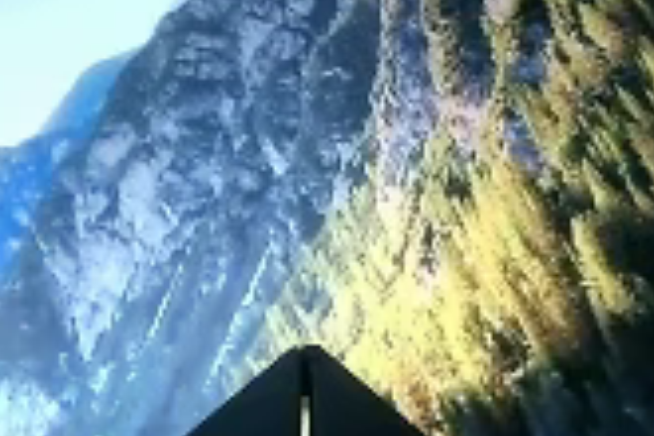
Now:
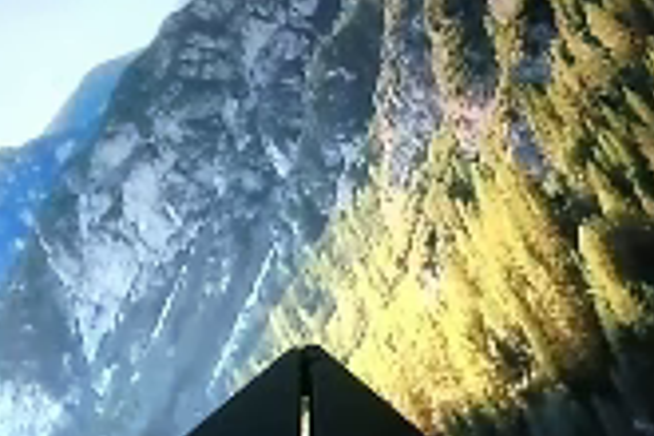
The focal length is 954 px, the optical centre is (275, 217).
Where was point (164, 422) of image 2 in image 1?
[161, 420]
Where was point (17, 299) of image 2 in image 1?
[13, 298]
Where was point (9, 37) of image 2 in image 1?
[5, 36]
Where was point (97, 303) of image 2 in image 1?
[93, 302]
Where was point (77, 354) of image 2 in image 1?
[73, 353]
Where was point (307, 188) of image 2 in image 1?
[303, 187]
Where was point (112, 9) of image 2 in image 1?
[108, 9]
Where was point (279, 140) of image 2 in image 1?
[275, 140]
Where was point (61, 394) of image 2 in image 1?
[57, 393]
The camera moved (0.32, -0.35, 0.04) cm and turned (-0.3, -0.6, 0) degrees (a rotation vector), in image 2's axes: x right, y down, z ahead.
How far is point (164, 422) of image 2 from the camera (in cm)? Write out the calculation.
Match in image 1: (161, 420)
Lens distortion: small
With the camera's turn undone = (161, 420) rotated by (0.3, 0.6, 0) degrees = (171, 415)
Shift in x = 171 − 164 = 7 px, too small to triangulate
Depth by eye ≈ 50.6 cm
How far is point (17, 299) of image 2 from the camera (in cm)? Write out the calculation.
Match in image 1: (13, 298)
Lens distortion: small
With the camera's turn undone = (13, 298) rotated by (0.3, 0.6, 0) degrees = (24, 293)
Shift in x = 24 − 17 = 7 px, too small to triangulate
Depth by eye ≈ 54.6 cm
